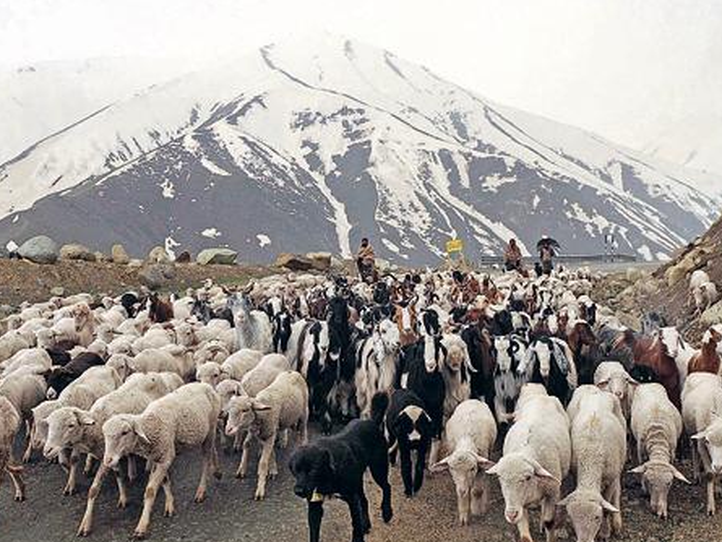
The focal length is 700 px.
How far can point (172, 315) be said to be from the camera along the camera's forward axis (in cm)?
1977

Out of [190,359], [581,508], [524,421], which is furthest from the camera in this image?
[190,359]

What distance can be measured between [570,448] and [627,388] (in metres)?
2.92

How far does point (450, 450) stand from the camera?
983 centimetres

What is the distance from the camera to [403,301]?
18.2 meters

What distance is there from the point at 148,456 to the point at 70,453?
177 cm

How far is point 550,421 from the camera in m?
8.82

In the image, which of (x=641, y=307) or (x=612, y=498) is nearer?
(x=612, y=498)

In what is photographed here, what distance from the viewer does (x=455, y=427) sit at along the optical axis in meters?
9.49

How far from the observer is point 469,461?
837cm

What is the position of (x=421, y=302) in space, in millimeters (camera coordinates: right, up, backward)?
(1571, -843, -18751)

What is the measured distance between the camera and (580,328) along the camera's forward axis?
13.9 m

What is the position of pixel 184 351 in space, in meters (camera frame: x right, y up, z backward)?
(-3.46, -1.57, -13.54)

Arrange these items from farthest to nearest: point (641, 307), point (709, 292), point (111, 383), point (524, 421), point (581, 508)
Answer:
1. point (641, 307)
2. point (709, 292)
3. point (111, 383)
4. point (524, 421)
5. point (581, 508)

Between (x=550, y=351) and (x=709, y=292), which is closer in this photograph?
(x=550, y=351)

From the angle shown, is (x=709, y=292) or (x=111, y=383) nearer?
(x=111, y=383)

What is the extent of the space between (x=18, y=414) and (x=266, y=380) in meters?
3.91

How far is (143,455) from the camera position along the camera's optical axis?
8798mm

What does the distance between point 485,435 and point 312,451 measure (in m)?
2.77

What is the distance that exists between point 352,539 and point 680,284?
17.8 metres

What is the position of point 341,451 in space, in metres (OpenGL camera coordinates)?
(-0.23, -2.05, -7.95)

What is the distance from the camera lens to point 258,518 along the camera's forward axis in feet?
29.3

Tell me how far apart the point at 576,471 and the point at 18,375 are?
349 inches
